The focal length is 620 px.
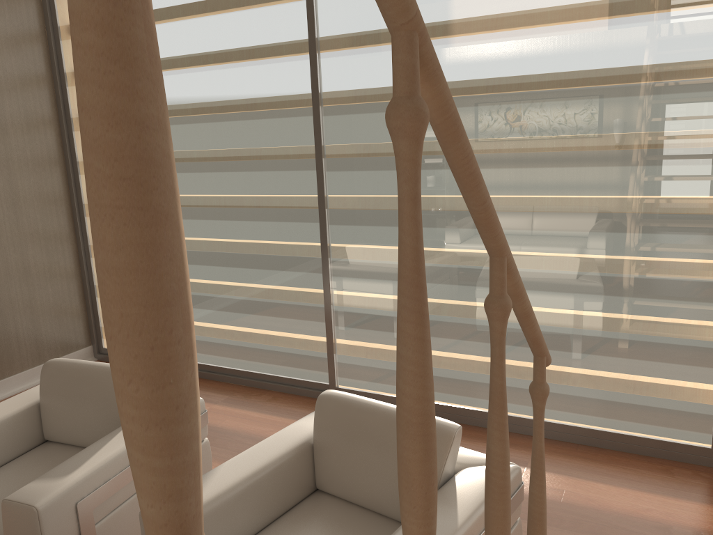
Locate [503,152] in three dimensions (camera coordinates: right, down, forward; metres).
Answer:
(0.76, -0.59, 3.17)

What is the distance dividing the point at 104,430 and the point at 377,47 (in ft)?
7.71

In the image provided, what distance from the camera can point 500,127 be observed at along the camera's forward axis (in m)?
3.15

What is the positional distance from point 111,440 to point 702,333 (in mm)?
2662

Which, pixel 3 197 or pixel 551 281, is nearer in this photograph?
pixel 551 281

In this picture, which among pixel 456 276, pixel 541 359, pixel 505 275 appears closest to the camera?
pixel 505 275

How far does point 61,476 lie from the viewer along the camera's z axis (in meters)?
2.12

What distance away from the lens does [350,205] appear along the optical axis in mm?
3637

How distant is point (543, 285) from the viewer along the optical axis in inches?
127

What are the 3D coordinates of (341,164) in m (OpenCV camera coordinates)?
(-0.09, -0.60, 3.61)

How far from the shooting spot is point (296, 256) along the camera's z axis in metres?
3.92

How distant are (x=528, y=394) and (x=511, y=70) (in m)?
1.72

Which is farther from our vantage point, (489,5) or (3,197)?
(3,197)

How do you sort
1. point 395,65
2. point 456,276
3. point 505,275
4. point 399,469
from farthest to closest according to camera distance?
1. point 456,276
2. point 505,275
3. point 399,469
4. point 395,65

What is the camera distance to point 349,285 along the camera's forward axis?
3758mm

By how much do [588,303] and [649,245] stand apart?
1.33 feet

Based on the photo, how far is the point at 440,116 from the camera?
0.80m

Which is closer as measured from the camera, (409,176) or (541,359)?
(409,176)

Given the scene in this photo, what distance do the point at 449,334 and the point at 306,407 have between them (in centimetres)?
106

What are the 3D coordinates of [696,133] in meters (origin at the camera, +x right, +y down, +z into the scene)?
(1.52, -0.60, 2.77)

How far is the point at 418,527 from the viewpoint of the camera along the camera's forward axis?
2.63 feet

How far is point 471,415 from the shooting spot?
3.56m

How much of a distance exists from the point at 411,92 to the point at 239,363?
12.6 ft
